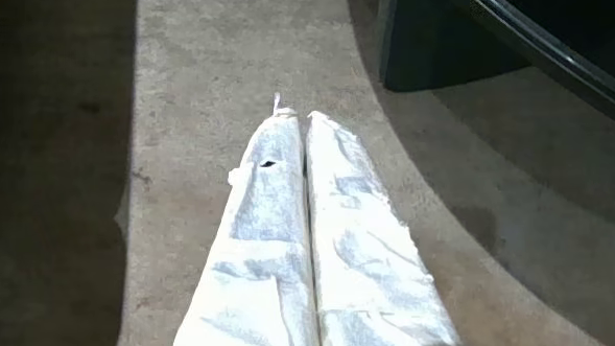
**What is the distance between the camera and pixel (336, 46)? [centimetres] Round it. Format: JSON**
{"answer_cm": 84}

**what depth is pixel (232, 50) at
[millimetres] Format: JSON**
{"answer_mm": 824}

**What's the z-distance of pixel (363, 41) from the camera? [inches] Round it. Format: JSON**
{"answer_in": 34}

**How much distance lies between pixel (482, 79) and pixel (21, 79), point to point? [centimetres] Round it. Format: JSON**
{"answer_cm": 55}

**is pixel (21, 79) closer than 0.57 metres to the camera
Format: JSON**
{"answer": false}

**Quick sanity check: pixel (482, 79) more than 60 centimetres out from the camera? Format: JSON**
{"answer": true}

